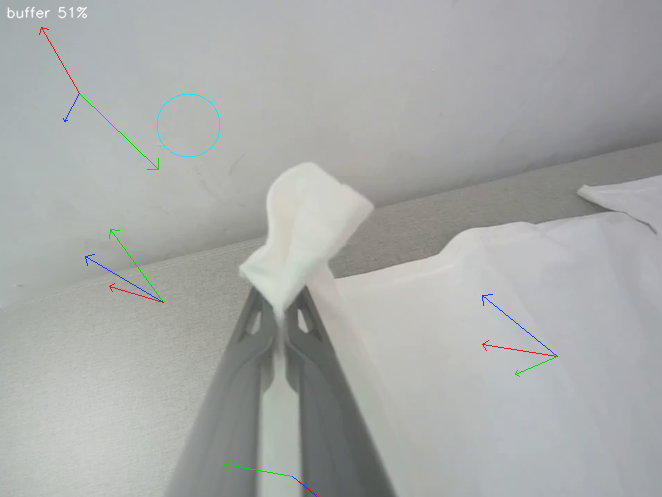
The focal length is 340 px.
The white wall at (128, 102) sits 25.0 centimetres from the camera.
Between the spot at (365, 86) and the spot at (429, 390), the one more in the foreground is the spot at (429, 390).
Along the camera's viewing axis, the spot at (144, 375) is 24.6 centimetres out.
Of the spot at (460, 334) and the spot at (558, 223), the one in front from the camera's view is the spot at (460, 334).
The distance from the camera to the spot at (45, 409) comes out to 23.2 centimetres.
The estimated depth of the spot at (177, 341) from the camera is 25.9 centimetres.
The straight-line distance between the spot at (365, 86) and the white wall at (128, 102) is 20.0 centimetres.
